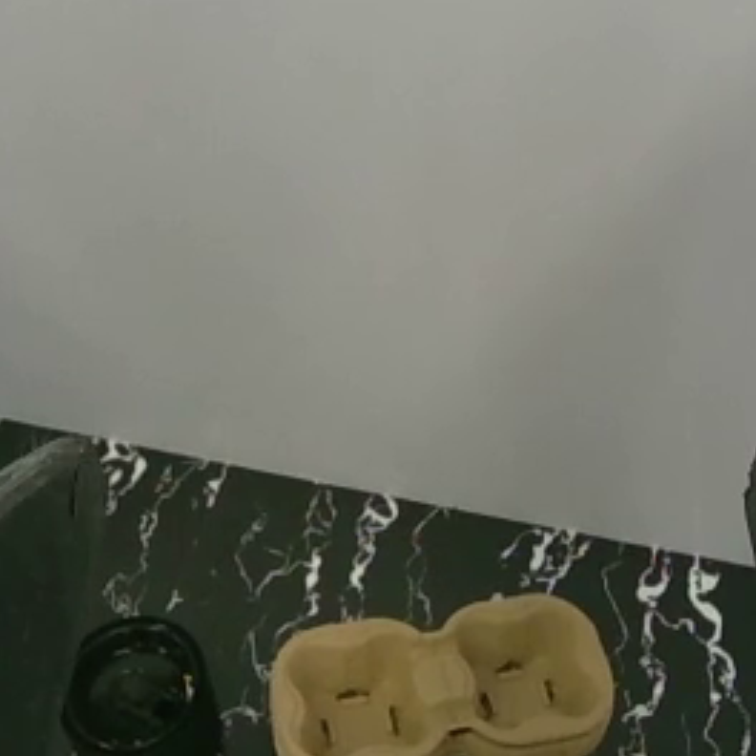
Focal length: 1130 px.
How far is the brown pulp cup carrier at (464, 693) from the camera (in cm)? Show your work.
True size ≈ 22.1 cm
Edge pixels: (272, 727), (607, 668)
Size in pixels = √((607 - 272)² + (727 - 668)²) = 340 px
Distance = focal length × true size / size in pixels = 1130 × 22.1 / 340 = 73.5 cm
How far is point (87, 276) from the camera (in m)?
0.798
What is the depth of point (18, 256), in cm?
79.7
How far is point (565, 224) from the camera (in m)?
0.690
